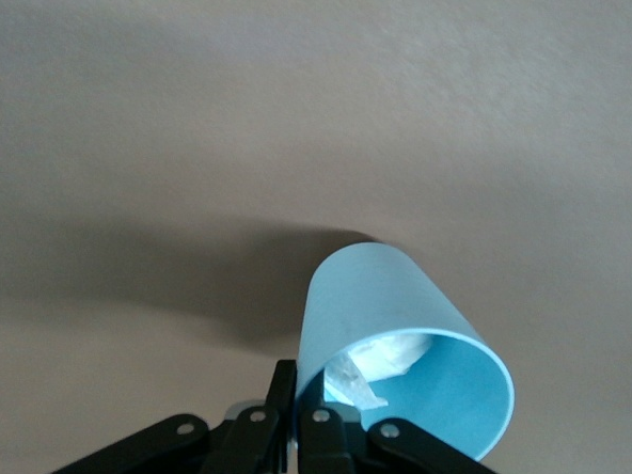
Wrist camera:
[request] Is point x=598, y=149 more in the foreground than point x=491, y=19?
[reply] Nope.
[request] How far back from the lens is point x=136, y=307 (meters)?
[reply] Approx. 0.210 metres.
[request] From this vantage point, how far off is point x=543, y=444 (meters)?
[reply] Approx. 0.282 metres.
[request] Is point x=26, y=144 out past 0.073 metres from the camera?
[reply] Yep.
